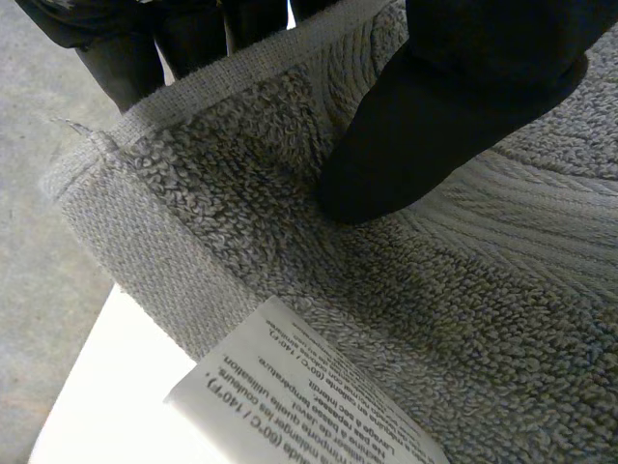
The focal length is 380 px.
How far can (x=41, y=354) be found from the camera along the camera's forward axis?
20.12 inches

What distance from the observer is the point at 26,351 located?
0.501m

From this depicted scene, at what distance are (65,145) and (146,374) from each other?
35.6 cm

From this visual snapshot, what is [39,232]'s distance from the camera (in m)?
0.497

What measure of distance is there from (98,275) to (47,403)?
7.34 inches

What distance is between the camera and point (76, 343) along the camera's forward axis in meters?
0.536

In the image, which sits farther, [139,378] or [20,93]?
[20,93]

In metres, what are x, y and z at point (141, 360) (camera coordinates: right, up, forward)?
(-0.154, -0.114, 0.343)

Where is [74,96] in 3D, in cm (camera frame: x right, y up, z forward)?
(-31.8, 18.8, 50.8)

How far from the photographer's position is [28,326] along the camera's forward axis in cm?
50.0

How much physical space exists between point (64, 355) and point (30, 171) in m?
0.255

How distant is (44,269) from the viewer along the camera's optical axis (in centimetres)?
50.5

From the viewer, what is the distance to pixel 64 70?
1.634ft

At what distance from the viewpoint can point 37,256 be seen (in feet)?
1.635

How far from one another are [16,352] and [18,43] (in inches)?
15.56

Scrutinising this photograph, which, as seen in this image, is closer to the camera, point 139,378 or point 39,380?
point 139,378

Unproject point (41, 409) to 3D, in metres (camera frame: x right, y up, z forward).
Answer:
(-0.370, -0.240, 0.517)

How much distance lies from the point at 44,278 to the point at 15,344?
91 mm

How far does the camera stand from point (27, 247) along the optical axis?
0.491 meters

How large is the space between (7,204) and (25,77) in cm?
16.2

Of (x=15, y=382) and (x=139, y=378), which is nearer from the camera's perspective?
(x=139, y=378)
